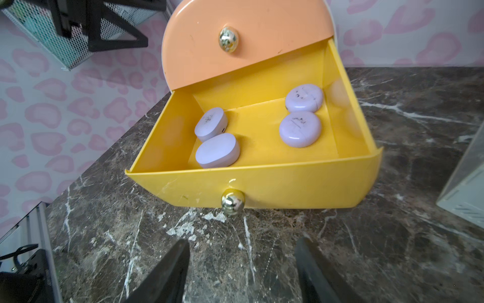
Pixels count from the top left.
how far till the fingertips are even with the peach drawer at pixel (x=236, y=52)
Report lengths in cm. ~16.5 cm
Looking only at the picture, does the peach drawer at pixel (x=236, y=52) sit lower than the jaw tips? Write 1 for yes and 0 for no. 0
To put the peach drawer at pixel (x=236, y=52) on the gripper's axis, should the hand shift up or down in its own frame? up
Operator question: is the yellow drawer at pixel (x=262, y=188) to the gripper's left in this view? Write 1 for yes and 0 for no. 0
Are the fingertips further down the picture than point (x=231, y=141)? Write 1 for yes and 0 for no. 1
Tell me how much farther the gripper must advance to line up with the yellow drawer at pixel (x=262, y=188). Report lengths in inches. ~2.2 in
